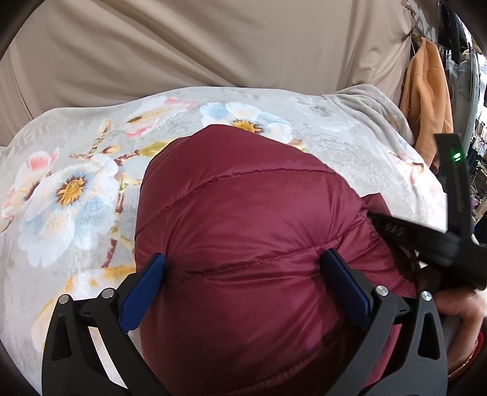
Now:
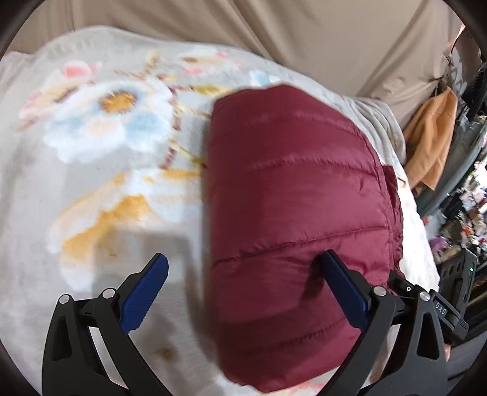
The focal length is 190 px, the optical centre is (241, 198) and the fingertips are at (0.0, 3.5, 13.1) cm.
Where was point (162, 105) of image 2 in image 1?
[108, 184]
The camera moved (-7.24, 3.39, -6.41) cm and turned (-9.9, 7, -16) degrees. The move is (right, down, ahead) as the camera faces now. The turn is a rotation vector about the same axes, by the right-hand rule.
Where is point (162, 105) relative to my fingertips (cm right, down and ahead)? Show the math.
Same point in image 1: (108, 184)
Lens distortion: too large to triangulate
Depth ≈ 24.1 cm
Right of the camera ≈ -11.8 cm
Down from the camera ≈ -13.9 cm
From the fingertips = (right, down, depth) − fingertips = (-11.8, -13.9, 24.1) − (0.0, 3.5, 13.1) = (-11.8, -17.4, 11.0) cm
Between the fingers? no
